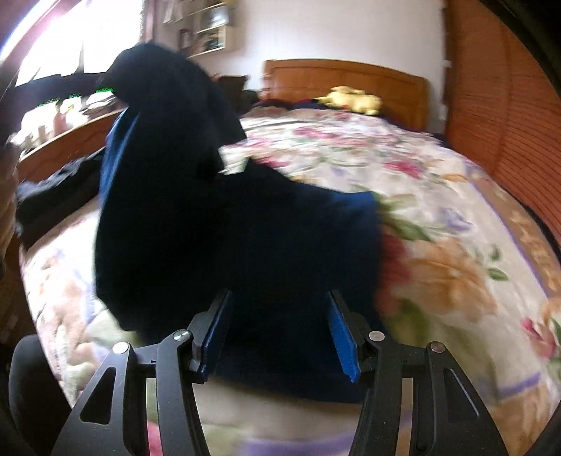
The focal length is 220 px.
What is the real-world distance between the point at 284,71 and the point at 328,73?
377 millimetres

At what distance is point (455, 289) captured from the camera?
184 millimetres

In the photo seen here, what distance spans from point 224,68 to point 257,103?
2.152 ft

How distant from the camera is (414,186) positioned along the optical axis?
0.40m

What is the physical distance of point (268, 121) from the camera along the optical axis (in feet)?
3.49

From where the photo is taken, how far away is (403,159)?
568 mm

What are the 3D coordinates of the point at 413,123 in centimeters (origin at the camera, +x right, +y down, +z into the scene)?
(110.1, -96.8, 143.9)

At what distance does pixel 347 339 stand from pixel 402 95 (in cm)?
200.1

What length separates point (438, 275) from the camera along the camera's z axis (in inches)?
8.07

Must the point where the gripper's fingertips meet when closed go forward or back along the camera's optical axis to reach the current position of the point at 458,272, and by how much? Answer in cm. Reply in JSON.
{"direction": "forward", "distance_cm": 7.2}

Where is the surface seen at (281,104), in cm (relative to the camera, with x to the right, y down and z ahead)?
(-1.1, -104.8, 149.5)

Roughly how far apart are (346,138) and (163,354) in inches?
34.07

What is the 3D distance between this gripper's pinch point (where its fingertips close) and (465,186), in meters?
0.58

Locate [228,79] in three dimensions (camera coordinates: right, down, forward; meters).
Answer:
(-0.360, -1.042, 1.131)

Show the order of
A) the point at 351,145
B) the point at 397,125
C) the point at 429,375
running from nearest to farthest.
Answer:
the point at 429,375 < the point at 351,145 < the point at 397,125

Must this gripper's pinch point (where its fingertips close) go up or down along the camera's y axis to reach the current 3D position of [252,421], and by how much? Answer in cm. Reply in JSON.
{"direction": "down", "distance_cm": 8.6}

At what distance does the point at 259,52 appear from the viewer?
1466 mm

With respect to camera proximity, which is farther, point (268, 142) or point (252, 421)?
point (268, 142)

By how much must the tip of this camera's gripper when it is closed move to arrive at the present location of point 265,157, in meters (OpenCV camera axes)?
(-0.046, -0.248, 0.419)

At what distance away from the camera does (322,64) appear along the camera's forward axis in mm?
1381

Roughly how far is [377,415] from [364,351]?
0.03 meters

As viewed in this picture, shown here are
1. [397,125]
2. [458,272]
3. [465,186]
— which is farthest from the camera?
[397,125]

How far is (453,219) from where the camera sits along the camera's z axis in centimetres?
29.3

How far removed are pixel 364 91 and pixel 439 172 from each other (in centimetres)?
128.0

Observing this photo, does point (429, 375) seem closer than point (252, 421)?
Yes

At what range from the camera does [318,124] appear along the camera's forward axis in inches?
40.48

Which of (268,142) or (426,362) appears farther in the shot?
(268,142)
